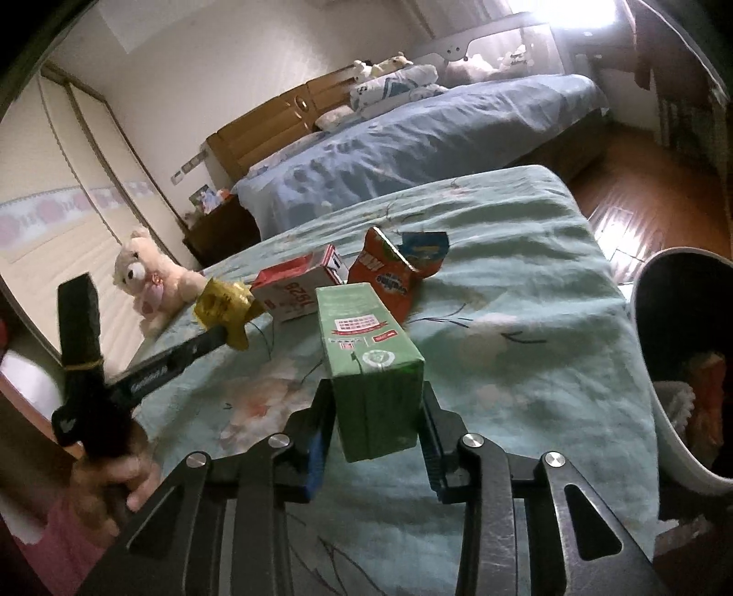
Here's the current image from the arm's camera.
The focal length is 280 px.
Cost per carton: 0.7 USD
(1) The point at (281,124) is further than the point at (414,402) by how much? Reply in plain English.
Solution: The front-to-back separation from the point at (414,402) back to the point at (281,124) is 180.7 cm.
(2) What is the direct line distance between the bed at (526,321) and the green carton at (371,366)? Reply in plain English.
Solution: The estimated distance from the green carton at (371,366) to the bed at (526,321) is 10.3 cm.
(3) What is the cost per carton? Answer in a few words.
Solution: 0.7 USD
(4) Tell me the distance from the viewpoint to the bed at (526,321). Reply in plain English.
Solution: The camera is separated from the bed at (526,321) by 14.3 cm.
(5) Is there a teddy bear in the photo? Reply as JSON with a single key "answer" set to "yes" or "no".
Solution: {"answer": "yes"}
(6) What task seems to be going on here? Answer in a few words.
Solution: Picking up packages with grippers
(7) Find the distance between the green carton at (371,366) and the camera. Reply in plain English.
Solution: The photo places the green carton at (371,366) at a depth of 9.1 cm.
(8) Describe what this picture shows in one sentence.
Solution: In a bedroom, a black gripper holds a box above a floral bedspread with other packages on it, while a hand on the left uses another black gripping tool on a yellow package.
